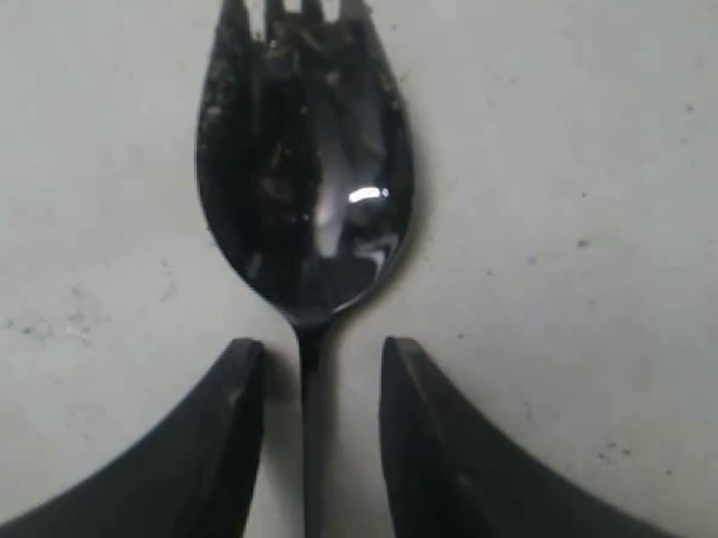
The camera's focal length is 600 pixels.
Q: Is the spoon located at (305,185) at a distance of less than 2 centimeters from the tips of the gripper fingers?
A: No.
